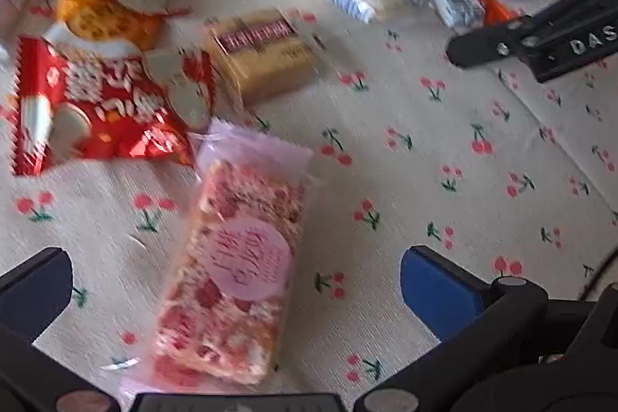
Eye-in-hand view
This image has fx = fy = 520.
A gripper closing on the pink bar seen at (234, 271) needs an opening of about 3.6 cm.
Between the tan biscuit pack seen at (265, 54) and the pink bar seen at (234, 271), the distance is 9.7 cm.
From the viewpoint of this photo, the pink bar seen at (234, 271) is 15.2 cm away.
